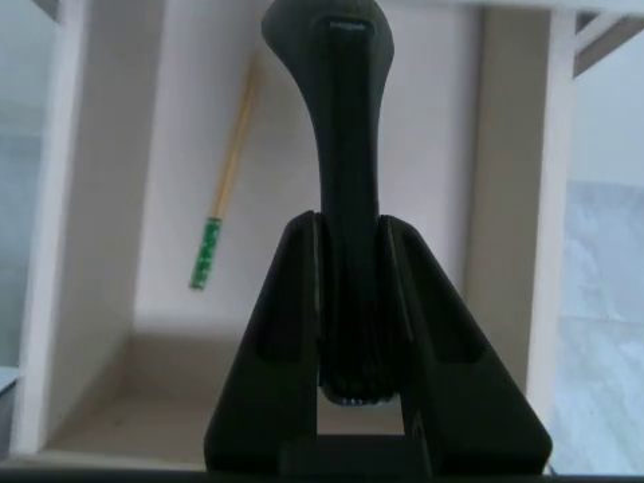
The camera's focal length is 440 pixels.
Question: Let me know whether the chopsticks at (226,188) is farther from the camera than 1000 millimeters. Answer yes or no.
Answer: no

Question: If you stretched a string from the drawer at (98,201) straight to the chopsticks at (226,188), how long would it be?
Answer: about 134 millimeters

Question: So how far away from us is the drawer at (98,201) in this picture?
Answer: about 348 millimeters

Question: From where the camera stands, is the spot at pixel (81,387) or the spot at pixel (15,144) closer?
Answer: the spot at pixel (81,387)

Question: Which is nearest the camera out of the spot at pixel (235,108) and the spot at pixel (549,200)?
Answer: the spot at pixel (549,200)

Question: I want to know how far the spot at pixel (179,30) is from the spot at pixel (549,200).
Answer: about 390 millimeters

Question: Please compute the straight-line distance between the spot at pixel (81,387) and the spot at pixel (235,108).
Answer: about 301 millimeters

Question: Please compute the straight-line distance between the spot at pixel (275,144) and the spot at pixel (15,144).
Answer: about 701 millimeters

